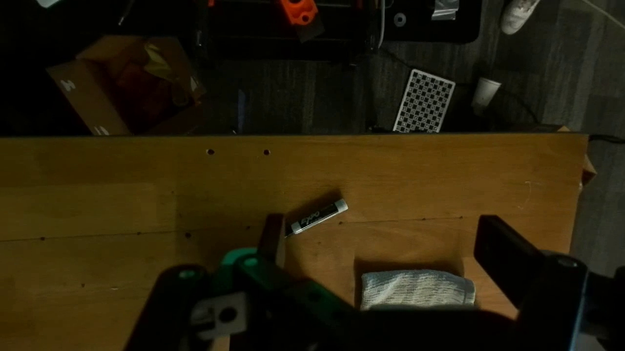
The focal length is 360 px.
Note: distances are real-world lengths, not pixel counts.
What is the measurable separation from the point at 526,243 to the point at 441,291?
534mm

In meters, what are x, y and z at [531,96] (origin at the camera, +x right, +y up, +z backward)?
(0.952, 0.357, -1.570)

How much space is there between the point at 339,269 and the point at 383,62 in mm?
1060

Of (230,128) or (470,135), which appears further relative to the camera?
(230,128)

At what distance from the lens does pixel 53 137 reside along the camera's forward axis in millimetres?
483

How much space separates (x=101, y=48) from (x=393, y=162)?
1.034 metres

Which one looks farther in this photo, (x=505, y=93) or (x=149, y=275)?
(x=505, y=93)

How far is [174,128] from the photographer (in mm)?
1138

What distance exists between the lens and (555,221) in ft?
2.131

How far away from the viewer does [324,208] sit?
55.6 cm

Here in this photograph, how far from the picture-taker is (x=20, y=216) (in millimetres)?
496

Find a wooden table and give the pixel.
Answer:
(439, 175)

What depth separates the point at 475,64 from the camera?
1493mm

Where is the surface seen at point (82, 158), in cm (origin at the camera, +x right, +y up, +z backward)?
(-31.8, 2.6, -49.4)

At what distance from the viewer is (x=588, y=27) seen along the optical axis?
60.59 inches

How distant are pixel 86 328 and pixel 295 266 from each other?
1.079ft

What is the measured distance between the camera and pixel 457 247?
24.67 inches
